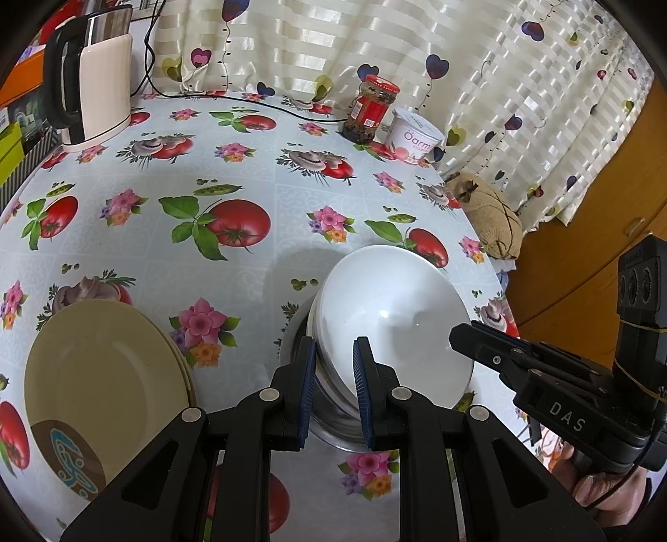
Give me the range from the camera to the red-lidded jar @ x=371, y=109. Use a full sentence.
From the lens, the red-lidded jar @ x=371, y=109 is about 373 millimetres away.
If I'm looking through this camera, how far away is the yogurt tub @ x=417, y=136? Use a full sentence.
The camera is separated from the yogurt tub @ x=417, y=136 by 406 millimetres.
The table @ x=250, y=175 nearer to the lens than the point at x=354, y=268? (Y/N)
N.
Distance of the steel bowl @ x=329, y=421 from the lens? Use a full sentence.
In camera coordinates, the steel bowl @ x=329, y=421 has a depth of 161 millimetres.
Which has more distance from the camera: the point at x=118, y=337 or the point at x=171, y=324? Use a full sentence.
Of the point at x=171, y=324 and the point at x=118, y=337, the one farther from the camera is the point at x=171, y=324.
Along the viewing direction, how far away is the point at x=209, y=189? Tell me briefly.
The depth of the point at x=209, y=189 is 256 millimetres.
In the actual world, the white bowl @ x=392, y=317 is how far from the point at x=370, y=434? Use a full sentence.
The direct distance between the white bowl @ x=392, y=317 and the point at x=370, y=434 works out to 121 millimetres.
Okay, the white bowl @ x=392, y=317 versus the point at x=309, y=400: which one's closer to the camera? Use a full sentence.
For the white bowl @ x=392, y=317 versus the point at x=309, y=400, closer to the camera is the point at x=309, y=400.
